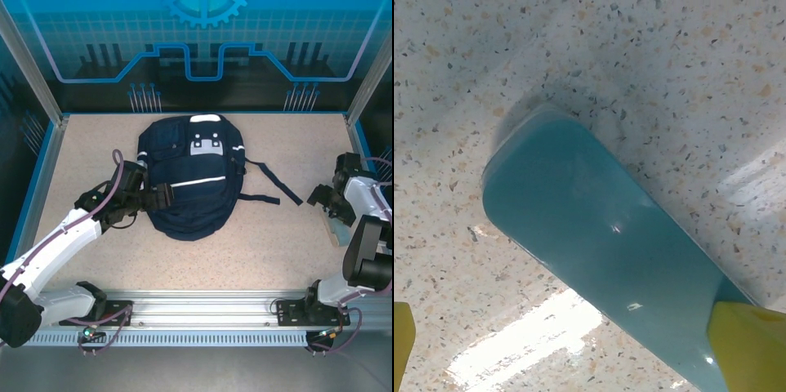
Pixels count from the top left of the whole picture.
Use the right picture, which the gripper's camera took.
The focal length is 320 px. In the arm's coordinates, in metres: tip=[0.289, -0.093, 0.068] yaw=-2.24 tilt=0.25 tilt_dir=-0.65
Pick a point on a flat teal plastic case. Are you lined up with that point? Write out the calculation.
Flat teal plastic case: at (596, 237)
Spot straight below the gripper: (561, 247)
Gap right in the image ≈ 0.010 m
Gap up in the image ≈ 0.022 m
Image right, in the arm's axes = (cos(yaw), sin(yaw)) = (cos(-2.24), sin(-2.24)) = (-0.620, -0.784)
Image up, in the arm's axes = (-sin(yaw), cos(yaw)) = (0.784, -0.620)
Move = gap right × image right + gap up × image up = 0.010 × (-0.620, -0.784) + 0.022 × (0.784, -0.620) = (0.011, -0.021) m
Goal = tip + move = (0.289, -0.093) + (0.011, -0.021) = (0.300, -0.114) m
Distance to move = √(0.011² + (-0.021)²) = 0.024 m
Lined up (within 0.02 m)? 0.024 ≥ 0.02, so no
